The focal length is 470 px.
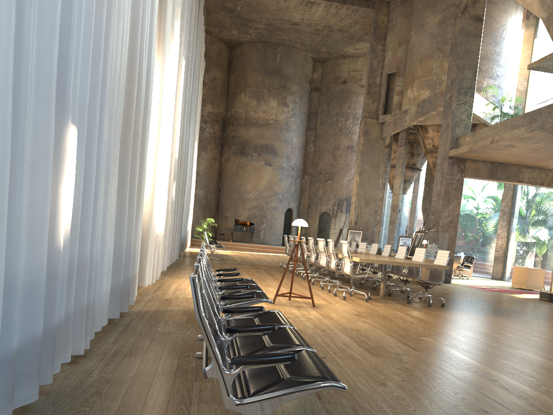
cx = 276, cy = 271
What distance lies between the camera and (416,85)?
18264 millimetres

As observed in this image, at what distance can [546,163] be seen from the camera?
14.0 meters

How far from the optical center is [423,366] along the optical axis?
4175mm

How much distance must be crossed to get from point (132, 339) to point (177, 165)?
725cm

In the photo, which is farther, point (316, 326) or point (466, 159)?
point (466, 159)

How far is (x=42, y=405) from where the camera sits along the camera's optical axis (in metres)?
2.55

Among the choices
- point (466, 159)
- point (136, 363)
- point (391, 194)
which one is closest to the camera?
point (136, 363)

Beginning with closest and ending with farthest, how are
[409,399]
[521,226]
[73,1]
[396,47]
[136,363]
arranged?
[73,1]
[409,399]
[136,363]
[396,47]
[521,226]

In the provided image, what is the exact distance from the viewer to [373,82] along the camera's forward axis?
68.8 ft

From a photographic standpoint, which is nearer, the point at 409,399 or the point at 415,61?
the point at 409,399

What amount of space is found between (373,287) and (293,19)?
18.2m

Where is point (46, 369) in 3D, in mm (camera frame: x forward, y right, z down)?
(2587, -1255, 532)

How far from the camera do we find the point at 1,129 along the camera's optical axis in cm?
171

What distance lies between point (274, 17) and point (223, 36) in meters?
4.09

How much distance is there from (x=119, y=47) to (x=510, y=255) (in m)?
34.3

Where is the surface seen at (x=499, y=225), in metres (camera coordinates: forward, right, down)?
(19.63, 9.24, -1.91)

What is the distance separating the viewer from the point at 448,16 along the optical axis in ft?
56.8

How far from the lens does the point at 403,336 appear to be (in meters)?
5.46

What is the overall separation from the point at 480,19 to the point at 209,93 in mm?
16074

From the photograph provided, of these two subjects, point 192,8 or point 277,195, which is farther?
point 277,195

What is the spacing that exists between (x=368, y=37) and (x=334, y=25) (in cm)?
213

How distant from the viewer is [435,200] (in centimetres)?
1499

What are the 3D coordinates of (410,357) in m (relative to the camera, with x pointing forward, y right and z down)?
(4.45, 1.26, 0.80)
